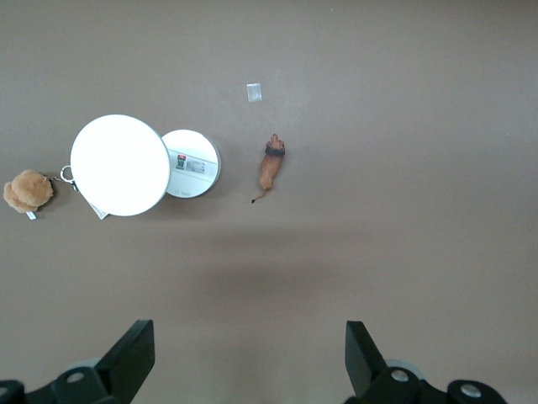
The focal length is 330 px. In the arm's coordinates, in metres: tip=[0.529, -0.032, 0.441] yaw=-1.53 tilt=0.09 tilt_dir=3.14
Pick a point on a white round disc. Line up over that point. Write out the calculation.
White round disc: at (120, 166)
Going straight down, the gripper lands at: (267, 196)
Error right in the image ≈ -0.165 m
Error up in the image ≈ 0.072 m
Image right, in the arm's axes = (cos(yaw), sin(yaw)) = (cos(-1.53), sin(-1.53)) = (0.041, -0.999)
Image up, in the arm's axes = (-sin(yaw), cos(yaw)) = (0.999, 0.041)
Move = error right · image right + error up · image up = -0.165 · (0.041, -0.999) + 0.072 · (0.999, 0.041) = (0.065, 0.168) m
New position = tip + move = (0.529, -0.032) + (0.065, 0.168) = (0.594, 0.136) m
Distance to move = √(0.065² + 0.168²) = 0.180 m
Lined up before moving (within 0.02 m)? 0.180 ≥ 0.02, so no
